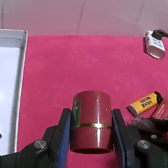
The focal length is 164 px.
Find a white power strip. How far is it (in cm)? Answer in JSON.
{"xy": [155, 45], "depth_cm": 43.4}
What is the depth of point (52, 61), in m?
0.320
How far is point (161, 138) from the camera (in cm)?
18.2
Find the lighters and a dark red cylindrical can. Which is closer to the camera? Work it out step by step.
Lighters: pixel (146, 104), depth ≈ 26.7 cm
Dark red cylindrical can: pixel (92, 114), depth ≈ 10.3 cm
Comparison: 10.3 < 26.7
Closer: dark red cylindrical can
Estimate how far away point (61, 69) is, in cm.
30.8
